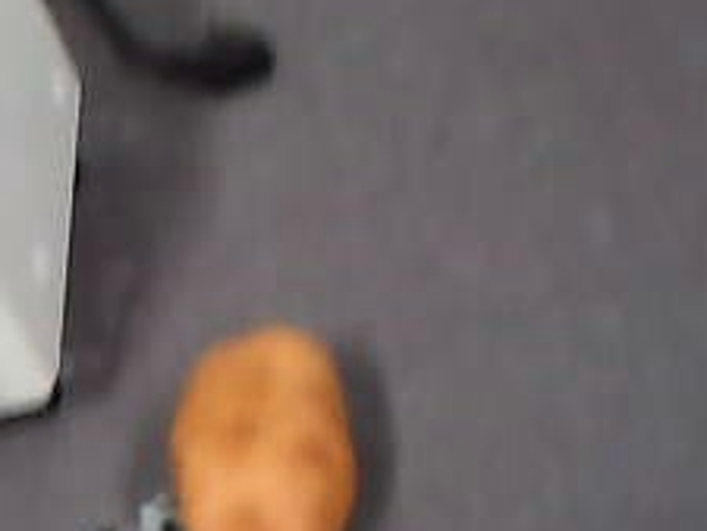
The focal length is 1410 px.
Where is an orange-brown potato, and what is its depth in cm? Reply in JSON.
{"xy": [262, 447], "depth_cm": 45.3}
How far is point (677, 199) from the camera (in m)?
0.54
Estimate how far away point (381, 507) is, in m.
0.49
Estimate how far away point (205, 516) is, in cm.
45.4
